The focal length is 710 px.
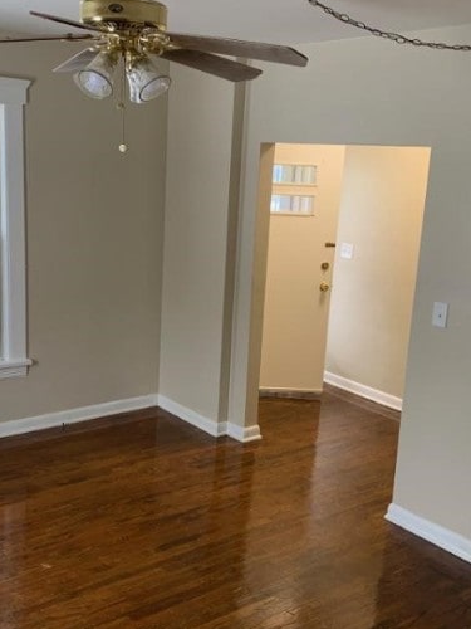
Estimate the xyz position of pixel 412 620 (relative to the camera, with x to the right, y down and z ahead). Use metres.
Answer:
(0.74, 1.29, 2.99)

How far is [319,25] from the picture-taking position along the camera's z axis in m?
3.51

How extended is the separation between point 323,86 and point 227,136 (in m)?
0.76

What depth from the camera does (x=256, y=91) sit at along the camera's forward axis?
445 cm

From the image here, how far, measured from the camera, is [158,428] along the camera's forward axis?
497cm

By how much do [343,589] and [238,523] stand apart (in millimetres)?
716

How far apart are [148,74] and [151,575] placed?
2136 millimetres

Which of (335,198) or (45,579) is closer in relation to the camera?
(45,579)

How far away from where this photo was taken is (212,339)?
4.84m

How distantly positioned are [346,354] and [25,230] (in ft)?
9.65

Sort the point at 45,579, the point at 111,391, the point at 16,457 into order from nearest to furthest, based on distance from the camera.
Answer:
1. the point at 45,579
2. the point at 16,457
3. the point at 111,391

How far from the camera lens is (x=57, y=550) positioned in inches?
131

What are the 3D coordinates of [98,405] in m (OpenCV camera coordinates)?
(-0.99, 0.66, 5.09)

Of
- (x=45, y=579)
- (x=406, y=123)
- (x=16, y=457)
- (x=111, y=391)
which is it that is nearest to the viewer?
(x=45, y=579)

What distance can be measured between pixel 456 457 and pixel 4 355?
9.30 ft

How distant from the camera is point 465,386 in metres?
3.47

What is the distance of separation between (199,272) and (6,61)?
1.78 meters

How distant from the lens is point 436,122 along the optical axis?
11.5 ft

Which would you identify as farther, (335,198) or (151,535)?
(335,198)

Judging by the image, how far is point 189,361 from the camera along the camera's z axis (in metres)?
5.08

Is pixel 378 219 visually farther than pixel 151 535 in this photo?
Yes

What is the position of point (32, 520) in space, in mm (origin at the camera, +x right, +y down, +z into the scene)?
(-1051, 1061, 3590)

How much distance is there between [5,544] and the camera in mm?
3341
